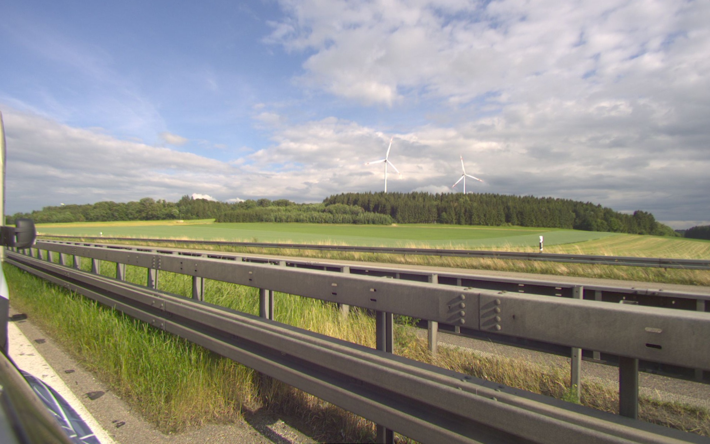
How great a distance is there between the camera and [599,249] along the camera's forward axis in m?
13.3

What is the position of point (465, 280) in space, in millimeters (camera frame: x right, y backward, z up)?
(3713, -11803, -1855)

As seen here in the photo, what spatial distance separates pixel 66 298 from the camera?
6.53 meters

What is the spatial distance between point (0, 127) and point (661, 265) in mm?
16696

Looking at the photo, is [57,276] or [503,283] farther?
[503,283]

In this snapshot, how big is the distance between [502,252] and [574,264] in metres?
3.32

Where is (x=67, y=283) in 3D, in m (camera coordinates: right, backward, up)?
(-4.89, -6.39, -1.06)

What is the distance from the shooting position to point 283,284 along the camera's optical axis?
11.4 metres

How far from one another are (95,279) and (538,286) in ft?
34.4

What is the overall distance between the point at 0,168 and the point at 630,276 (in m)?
16.2

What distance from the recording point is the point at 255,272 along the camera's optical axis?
6.11 metres

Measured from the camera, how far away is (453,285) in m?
10.6

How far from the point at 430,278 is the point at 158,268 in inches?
377

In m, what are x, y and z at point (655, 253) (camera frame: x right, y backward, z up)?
(10.60, -12.79, -1.10)

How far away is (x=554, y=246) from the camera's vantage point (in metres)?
15.0

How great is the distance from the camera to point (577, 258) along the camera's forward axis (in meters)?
13.6

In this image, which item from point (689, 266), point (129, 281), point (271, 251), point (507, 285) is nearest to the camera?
point (129, 281)

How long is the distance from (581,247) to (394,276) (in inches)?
303

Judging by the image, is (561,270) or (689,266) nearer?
(689,266)

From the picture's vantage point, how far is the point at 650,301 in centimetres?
818

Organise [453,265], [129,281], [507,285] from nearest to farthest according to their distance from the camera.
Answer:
[129,281], [507,285], [453,265]

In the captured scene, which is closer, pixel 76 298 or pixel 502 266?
pixel 76 298

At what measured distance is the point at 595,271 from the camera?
1298cm
